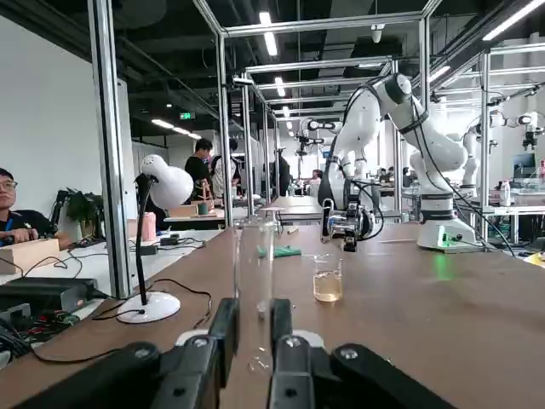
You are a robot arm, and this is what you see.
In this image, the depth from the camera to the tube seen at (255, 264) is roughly 14.0 centimeters.
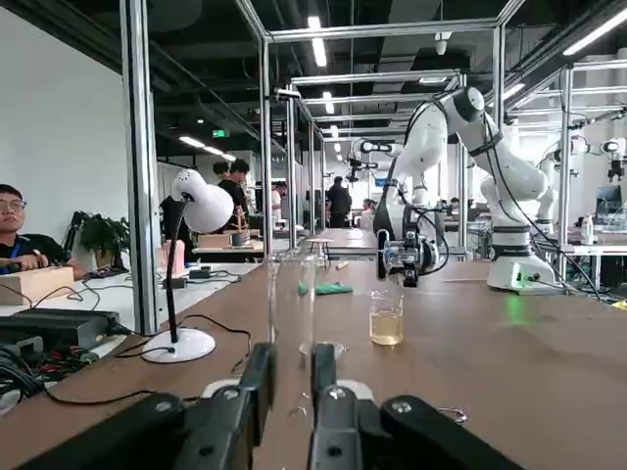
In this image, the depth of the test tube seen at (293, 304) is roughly 14.2 centimeters.
